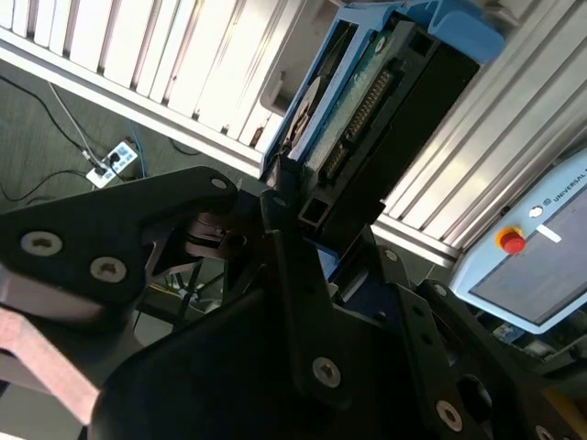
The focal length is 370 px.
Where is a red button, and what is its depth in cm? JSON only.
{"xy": [512, 242], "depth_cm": 49.2}
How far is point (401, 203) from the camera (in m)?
0.525
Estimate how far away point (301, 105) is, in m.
0.206
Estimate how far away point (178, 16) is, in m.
0.400
